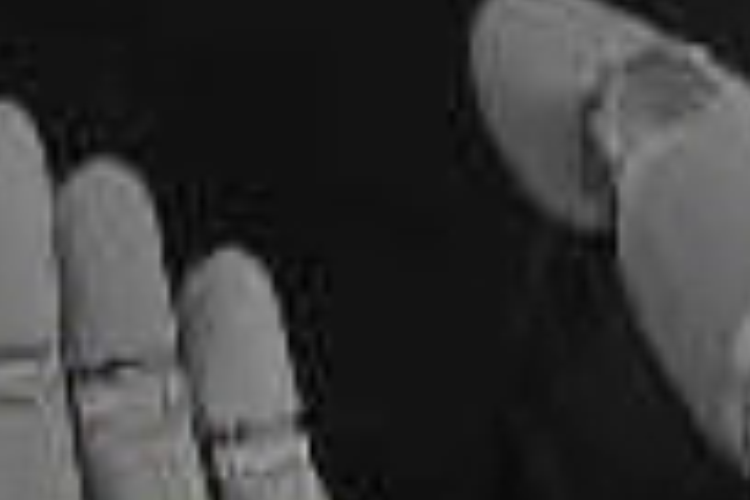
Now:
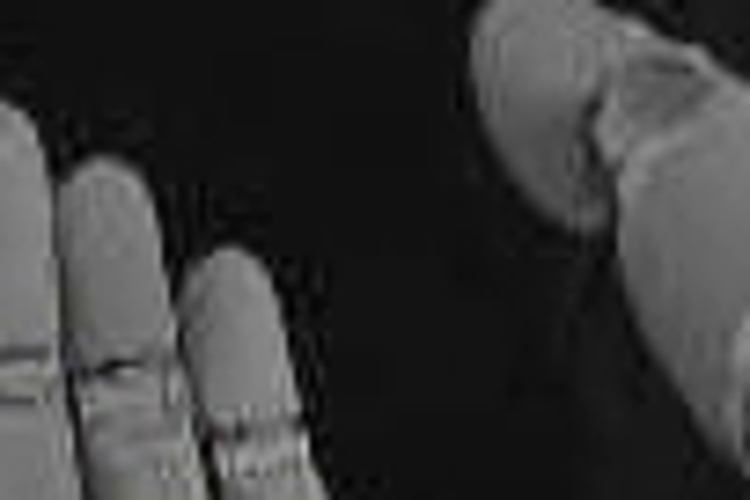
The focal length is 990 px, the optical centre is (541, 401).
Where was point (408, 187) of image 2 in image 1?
[367, 159]
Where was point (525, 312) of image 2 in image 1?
[484, 288]
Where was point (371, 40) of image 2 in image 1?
[333, 11]
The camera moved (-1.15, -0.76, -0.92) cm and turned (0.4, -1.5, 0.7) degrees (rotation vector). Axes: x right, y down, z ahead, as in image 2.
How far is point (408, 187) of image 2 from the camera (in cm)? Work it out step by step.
Match in image 1: (367, 159)
Lens distortion: too large to triangulate
Depth: about 69.2 cm
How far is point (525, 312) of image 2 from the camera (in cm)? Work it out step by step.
Match in image 1: (484, 288)
Lens distortion: too large to triangulate
Depth: about 70.6 cm
